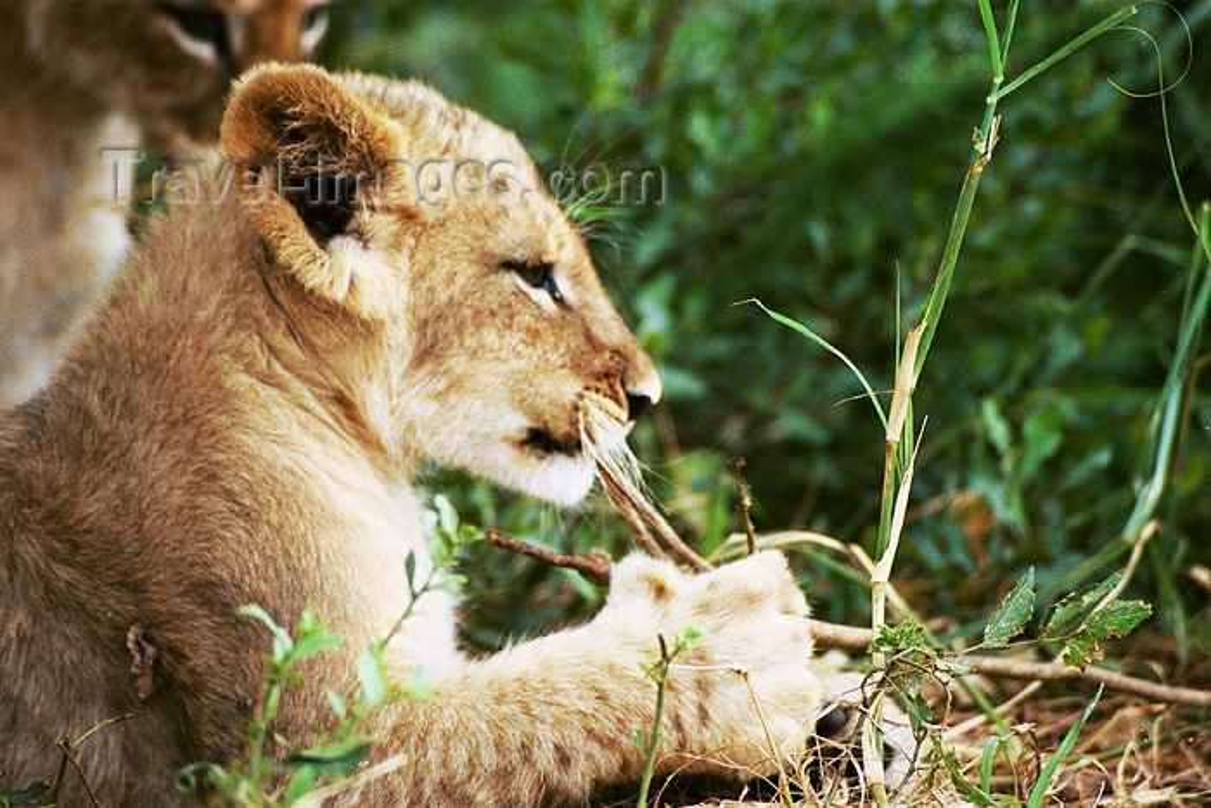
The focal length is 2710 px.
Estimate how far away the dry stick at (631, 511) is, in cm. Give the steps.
Opposite edges: (600, 473), (658, 557)
Physical size ≈ 23.2 cm
Size in pixels = √((658 − 600)² + (557 − 473)²) = 102 px
Depth = focal length × physical size / size in pixels = 2710 × 23.2 / 102 = 616.4 cm
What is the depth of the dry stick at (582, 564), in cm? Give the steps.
Opposite edges: (489, 530), (610, 576)
Physical size ≈ 29.3 cm
Size in pixels = √((610 − 489)² + (576 − 530)²) = 129 px
Depth = focal length × physical size / size in pixels = 2710 × 29.3 / 129 = 615.5 cm
